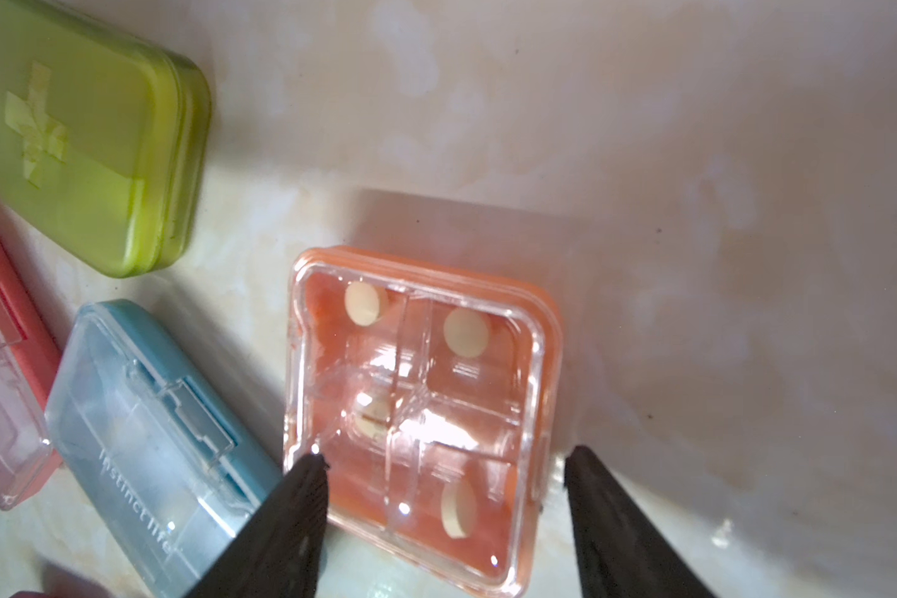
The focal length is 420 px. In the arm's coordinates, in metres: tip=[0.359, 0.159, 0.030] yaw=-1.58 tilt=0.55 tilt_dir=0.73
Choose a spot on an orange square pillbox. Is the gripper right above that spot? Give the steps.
Orange square pillbox: at (418, 395)
Where the gripper would land: (457, 474)
Gap right in the picture ≈ -0.011 m
Gap up in the picture ≈ 0.015 m
Picture right, in the arm's axes = (cos(yaw), sin(yaw)) = (cos(-1.58), sin(-1.58)) = (-0.009, -1.000)
Picture up, in the arm's axes = (-sin(yaw), cos(yaw)) = (1.000, -0.009)
Move = gap right × picture right + gap up × picture up = -0.011 × (-0.009, -1.000) + 0.015 × (1.000, -0.009) = (0.015, 0.011) m
New position = tip + move = (0.359, 0.159) + (0.015, 0.011) = (0.374, 0.170) m
Distance to move = √(0.015² + 0.011²) = 0.019 m
Lined up (within 0.02 m)? 0.019 < 0.02, so yes
